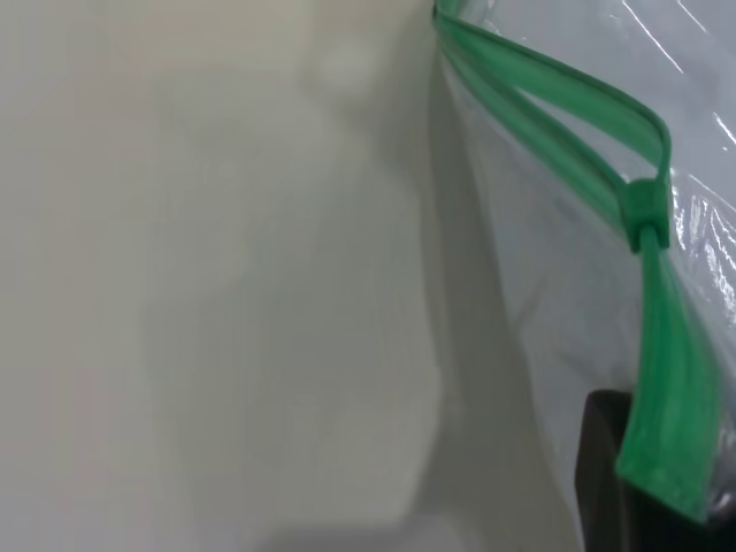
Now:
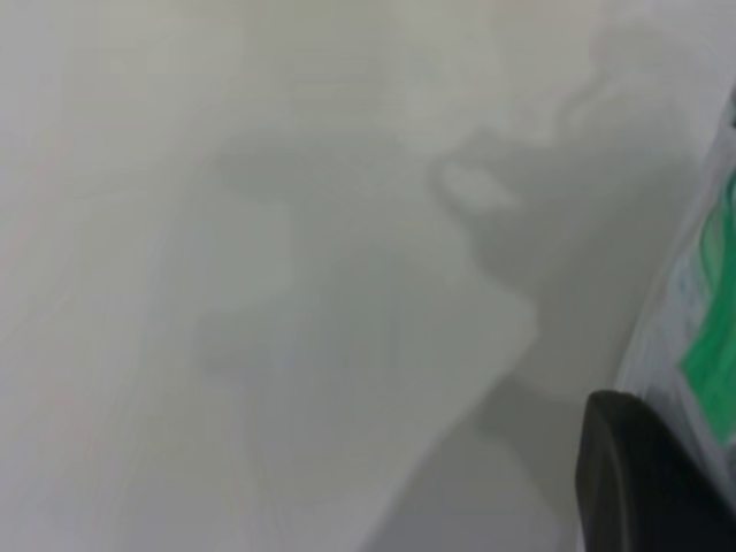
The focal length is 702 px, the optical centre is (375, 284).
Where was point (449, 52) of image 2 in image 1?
out of view
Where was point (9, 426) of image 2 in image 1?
out of view
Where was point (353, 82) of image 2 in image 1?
out of view
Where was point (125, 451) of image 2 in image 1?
out of view
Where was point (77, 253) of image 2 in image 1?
out of view
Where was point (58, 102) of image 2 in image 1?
out of view
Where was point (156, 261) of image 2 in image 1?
out of view
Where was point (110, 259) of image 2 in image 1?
out of view
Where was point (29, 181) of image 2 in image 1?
out of view
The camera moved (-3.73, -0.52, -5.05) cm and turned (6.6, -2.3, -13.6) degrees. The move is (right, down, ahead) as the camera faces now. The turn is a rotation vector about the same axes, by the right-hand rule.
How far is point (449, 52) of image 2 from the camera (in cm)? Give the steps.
Same point in image 1: out of view, so can't triangulate
Depth by eye ~ 36.3 cm
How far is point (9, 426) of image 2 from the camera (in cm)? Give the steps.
Same point in image 1: out of view, so can't triangulate
Depth by eye ~ 27.6 cm
